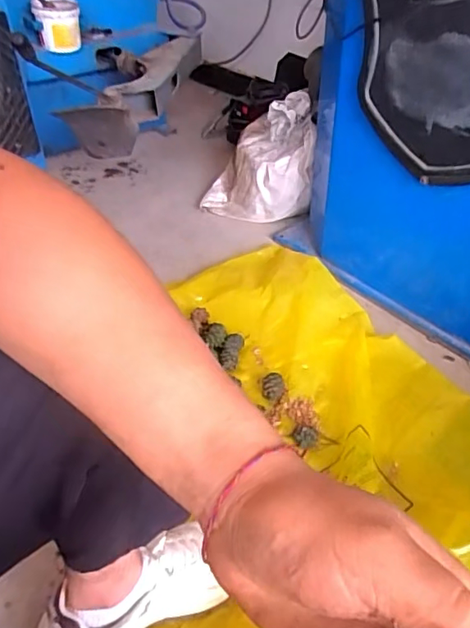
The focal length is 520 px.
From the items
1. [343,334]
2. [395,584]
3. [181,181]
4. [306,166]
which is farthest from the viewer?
[181,181]

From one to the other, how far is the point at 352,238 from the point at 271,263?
20.8cm

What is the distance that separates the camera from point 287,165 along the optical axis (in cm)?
130.9

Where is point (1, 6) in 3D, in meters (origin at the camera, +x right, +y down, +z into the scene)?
(-0.581, -0.766, 1.288)

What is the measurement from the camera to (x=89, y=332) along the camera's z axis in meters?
0.258

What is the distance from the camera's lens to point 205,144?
1.770 meters

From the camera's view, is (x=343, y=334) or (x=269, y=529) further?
(x=343, y=334)

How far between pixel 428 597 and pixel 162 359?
0.147 metres

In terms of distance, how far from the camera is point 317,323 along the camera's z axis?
3.376 feet

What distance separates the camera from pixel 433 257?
1.038 metres

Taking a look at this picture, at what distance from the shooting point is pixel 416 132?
34.80 inches

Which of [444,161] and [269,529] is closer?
[269,529]

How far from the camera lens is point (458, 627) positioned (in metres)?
0.159

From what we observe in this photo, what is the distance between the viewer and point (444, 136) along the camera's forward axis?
844 millimetres

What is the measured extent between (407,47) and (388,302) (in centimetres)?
51.9

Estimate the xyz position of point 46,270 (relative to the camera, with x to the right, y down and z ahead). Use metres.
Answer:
(-0.097, -0.023, 0.272)

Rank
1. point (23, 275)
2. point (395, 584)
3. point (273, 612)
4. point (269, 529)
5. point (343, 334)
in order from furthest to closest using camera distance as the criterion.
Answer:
point (343, 334)
point (23, 275)
point (273, 612)
point (269, 529)
point (395, 584)

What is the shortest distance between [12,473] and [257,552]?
23.4cm

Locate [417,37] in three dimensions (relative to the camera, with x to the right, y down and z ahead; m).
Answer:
(0.297, -0.451, 0.805)

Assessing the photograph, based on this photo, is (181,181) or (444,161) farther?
(181,181)

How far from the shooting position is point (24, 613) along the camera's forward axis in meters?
0.697

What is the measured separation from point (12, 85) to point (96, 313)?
55.69 inches

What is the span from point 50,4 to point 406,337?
1246 millimetres
